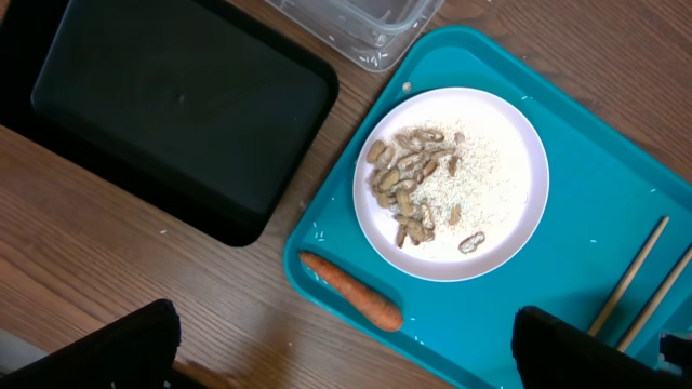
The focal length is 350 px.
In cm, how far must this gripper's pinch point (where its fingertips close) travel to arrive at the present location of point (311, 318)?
30.4

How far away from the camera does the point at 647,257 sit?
0.369 meters

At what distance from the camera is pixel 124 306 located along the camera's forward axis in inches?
14.74

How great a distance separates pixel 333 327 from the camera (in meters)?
0.382

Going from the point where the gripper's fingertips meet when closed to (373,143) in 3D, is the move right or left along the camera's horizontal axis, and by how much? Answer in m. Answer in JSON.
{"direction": "right", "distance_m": 0.025}

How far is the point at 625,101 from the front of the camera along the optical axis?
1.120 feet

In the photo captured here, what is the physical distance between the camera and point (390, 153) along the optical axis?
0.339m

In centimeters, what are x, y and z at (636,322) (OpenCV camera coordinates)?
(31.6, 13.9, 38.1)

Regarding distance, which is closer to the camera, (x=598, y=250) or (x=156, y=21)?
(x=156, y=21)

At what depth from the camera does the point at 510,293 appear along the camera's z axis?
14.76 inches

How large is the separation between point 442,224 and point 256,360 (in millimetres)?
252

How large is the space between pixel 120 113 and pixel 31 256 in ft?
0.597

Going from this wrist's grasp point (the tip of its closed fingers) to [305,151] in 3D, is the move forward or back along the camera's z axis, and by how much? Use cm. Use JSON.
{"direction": "forward", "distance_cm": 24.7}

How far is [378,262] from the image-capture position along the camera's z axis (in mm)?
366

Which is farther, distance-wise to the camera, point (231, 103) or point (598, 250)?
point (598, 250)

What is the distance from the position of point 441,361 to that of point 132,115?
0.410 meters

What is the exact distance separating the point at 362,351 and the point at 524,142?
0.277 meters

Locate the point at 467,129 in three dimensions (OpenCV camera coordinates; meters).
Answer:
(0.115, -0.064, 0.337)

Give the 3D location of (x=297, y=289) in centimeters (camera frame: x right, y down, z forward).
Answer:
(-5.1, 9.5, 35.7)

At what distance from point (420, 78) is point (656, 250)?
0.311 m

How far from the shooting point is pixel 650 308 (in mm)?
378

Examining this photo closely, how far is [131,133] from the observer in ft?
1.116

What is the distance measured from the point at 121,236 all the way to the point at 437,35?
368 millimetres

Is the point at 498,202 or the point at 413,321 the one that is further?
the point at 413,321

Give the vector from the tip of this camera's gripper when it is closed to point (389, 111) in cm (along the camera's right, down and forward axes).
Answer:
(3.9, -11.0, 22.6)
